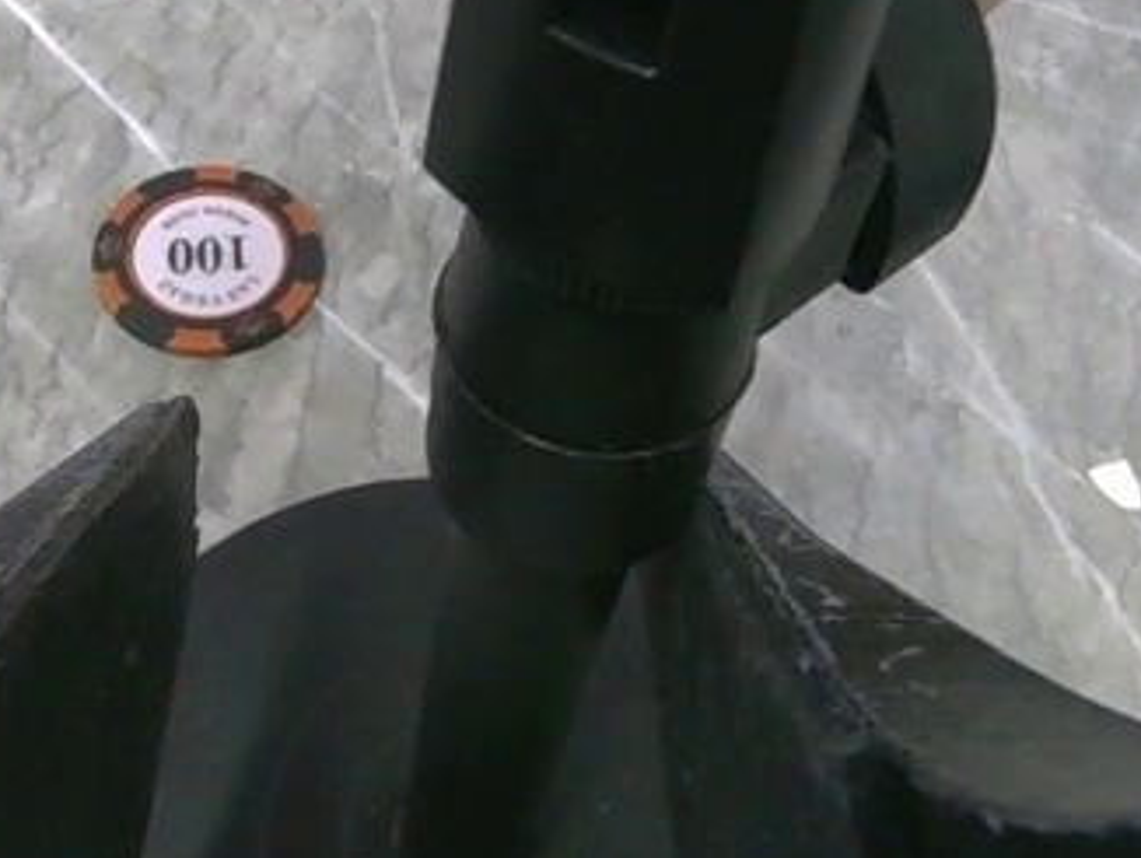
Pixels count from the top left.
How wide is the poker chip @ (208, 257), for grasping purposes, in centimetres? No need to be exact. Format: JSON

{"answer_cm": 4}

